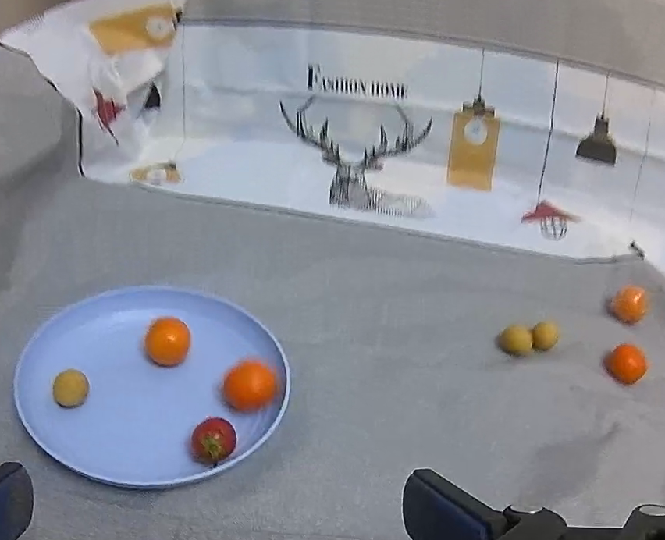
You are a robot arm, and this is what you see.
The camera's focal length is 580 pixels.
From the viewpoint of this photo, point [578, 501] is 36.0 centimetres away.
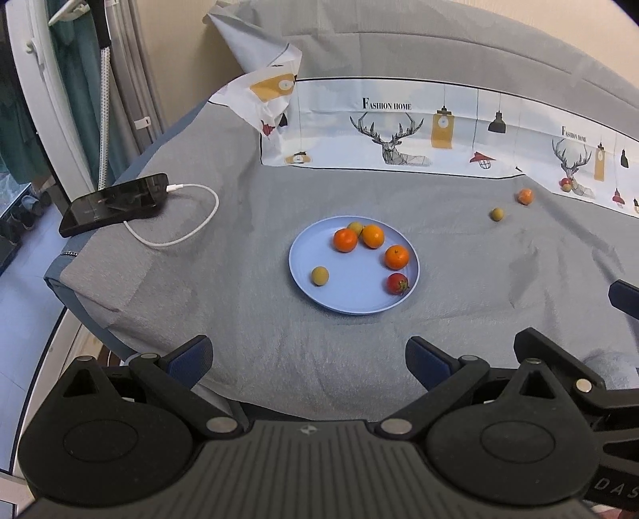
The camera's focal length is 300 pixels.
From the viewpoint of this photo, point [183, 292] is 32.0 centimetres away.
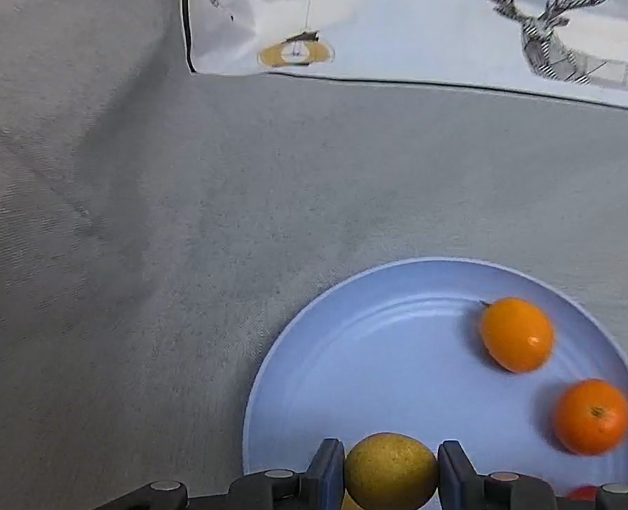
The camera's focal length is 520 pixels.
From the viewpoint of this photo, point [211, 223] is 32.2 centimetres away.
